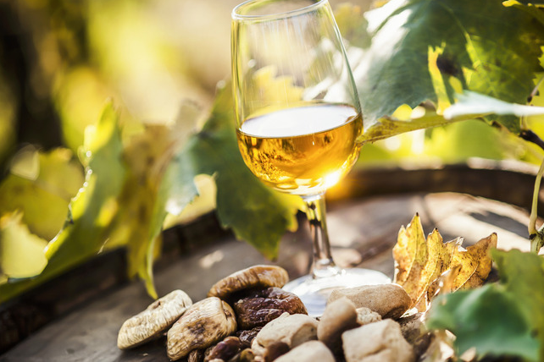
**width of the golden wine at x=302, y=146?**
approx. 64 millimetres

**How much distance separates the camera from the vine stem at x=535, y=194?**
approx. 395 millimetres

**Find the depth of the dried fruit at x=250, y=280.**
approx. 425 millimetres

